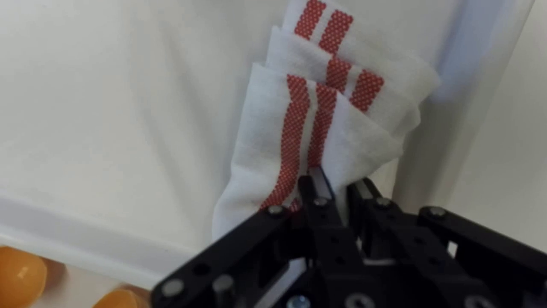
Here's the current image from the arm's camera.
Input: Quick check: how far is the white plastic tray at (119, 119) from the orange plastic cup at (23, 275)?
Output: about 13.1 cm
